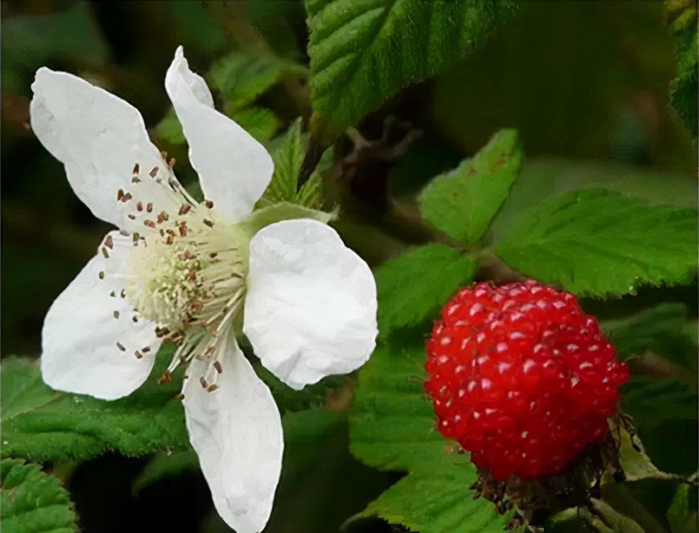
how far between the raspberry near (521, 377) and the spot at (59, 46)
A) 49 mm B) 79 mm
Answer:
B) 79 mm
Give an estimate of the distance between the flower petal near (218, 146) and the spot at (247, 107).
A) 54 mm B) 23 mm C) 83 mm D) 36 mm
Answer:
B) 23 mm
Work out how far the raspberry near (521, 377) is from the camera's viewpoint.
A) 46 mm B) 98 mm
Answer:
B) 98 mm
